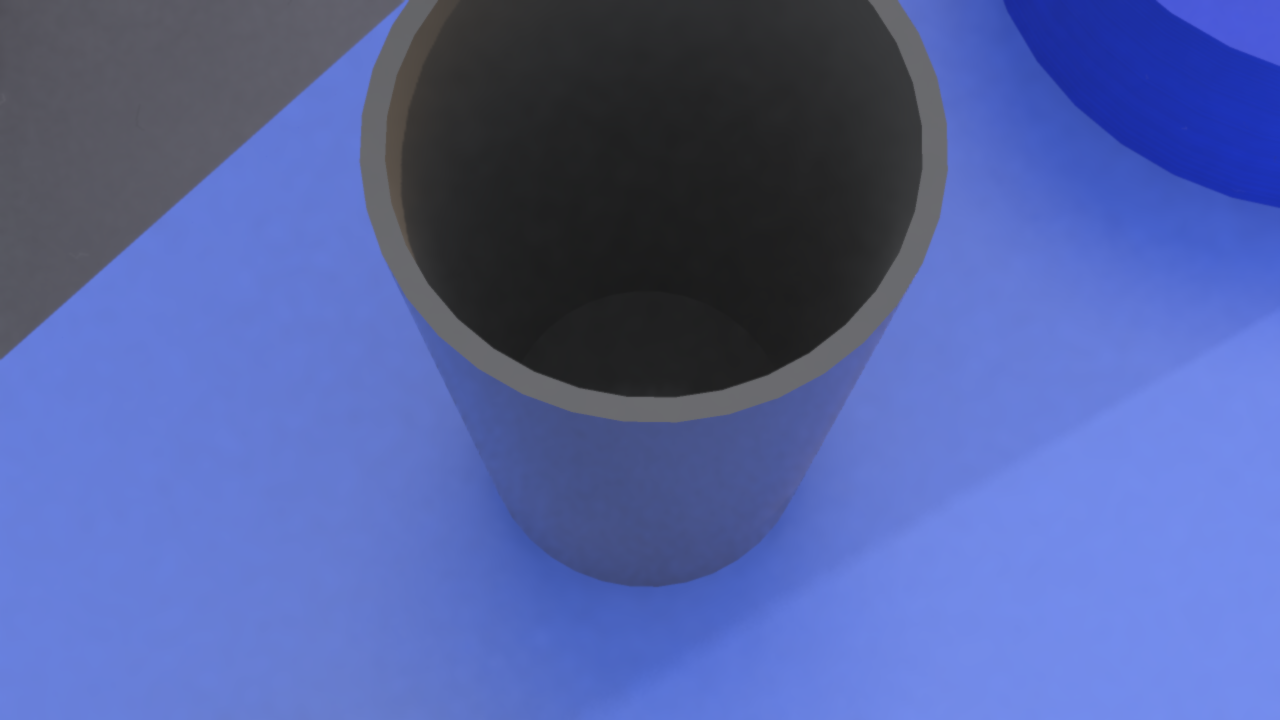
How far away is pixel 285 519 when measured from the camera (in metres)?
0.474

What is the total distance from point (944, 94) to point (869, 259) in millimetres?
97

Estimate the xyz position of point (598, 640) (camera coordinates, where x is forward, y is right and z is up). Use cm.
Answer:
(46.8, -0.6, -4.2)

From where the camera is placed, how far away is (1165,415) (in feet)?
1.576

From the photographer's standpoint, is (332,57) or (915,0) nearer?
(915,0)

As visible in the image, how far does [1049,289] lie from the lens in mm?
487

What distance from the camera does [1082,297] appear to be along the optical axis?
0.487 metres

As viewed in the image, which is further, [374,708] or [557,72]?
[374,708]

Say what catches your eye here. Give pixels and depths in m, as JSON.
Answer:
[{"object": "cup", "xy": [652, 248], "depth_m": 0.469}]

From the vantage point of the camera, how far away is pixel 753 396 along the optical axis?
1.188ft

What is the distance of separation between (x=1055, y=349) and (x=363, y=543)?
0.110 meters

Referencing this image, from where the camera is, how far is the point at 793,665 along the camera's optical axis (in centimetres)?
46.7

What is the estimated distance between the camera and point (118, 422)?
47.9 cm

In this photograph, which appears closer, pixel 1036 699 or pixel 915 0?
pixel 1036 699

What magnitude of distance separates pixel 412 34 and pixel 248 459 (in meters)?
0.119

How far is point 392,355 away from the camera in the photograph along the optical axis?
483 millimetres

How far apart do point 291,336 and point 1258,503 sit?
14.9 cm

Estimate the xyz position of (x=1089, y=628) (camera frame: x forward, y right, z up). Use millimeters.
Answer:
(469, 67, -40)
